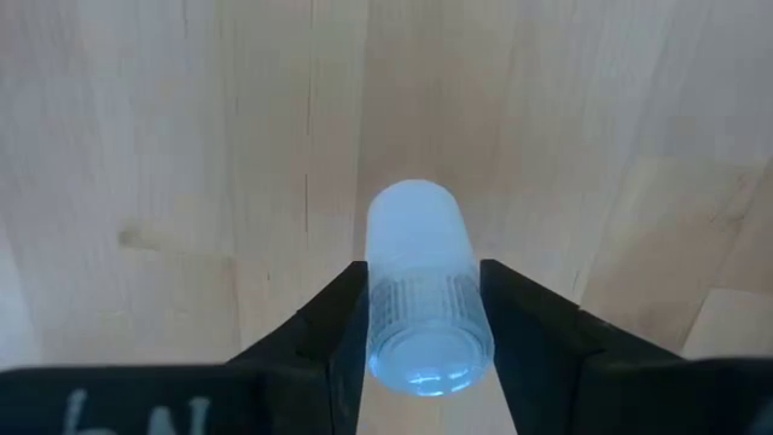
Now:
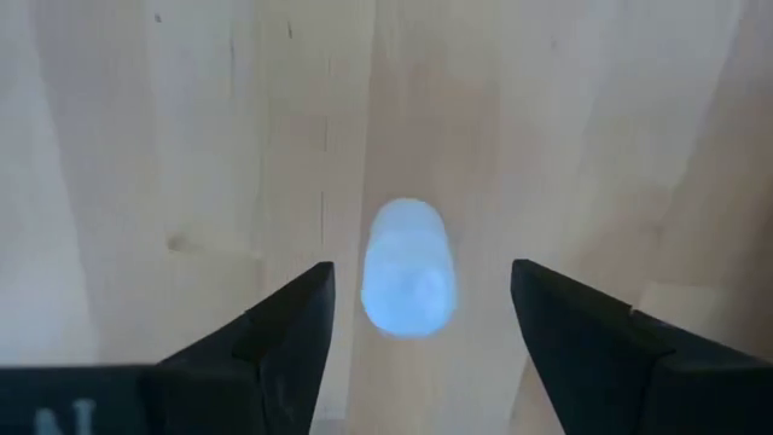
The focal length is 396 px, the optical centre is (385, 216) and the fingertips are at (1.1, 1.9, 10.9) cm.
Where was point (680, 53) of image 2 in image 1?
out of view
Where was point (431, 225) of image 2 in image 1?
[449, 212]
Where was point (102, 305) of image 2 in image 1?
[43, 305]
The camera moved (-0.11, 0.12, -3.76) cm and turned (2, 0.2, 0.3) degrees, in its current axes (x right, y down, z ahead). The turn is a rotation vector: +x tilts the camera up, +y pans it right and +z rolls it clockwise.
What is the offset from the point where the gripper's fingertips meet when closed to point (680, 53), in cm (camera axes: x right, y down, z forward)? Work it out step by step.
Match in image 1: out of view, so can't triangulate
Depth by eye ≈ 15.6 cm
Right of the camera ≈ 11.8 cm
Down from the camera ≈ -6.5 cm
Offset = (right, down, depth) - fingertips = (11.8, -6.5, 15.6) - (1.1, 1.9, 10.9) = (10.7, -8.4, 4.7) cm
Would the fingertips close on that exact spot? no
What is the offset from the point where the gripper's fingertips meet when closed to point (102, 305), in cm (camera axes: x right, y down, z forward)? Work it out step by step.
Match in image 1: (43, 305)
Lens distortion: small
Corrected for the turn = (43, 305) rotated by (-2, -0.2, -0.3) degrees = (38, 322)
Disparity in x = 38 - 102 = -64 px
Pixels from centre = 38 - 385 = -347 px
Depth = (focal length · move right - pixels from centre · move ahead) / disparity = (396 · (-0.11) - (-347) · (-3.76)) / (-64) = (-43.56 - 1304.72) / (-64) = -1348.28 / (-64) = 21.1 cm
Right of the camera ≈ -15.2 cm
Down from the camera ≈ 4.7 cm
Offset = (right, down, depth) - fingertips = (-15.2, 4.7, 21.1) - (1.1, 1.9, 10.9) = (-16.3, 2.8, 10.2) cm
Would the fingertips close on that exact spot? no
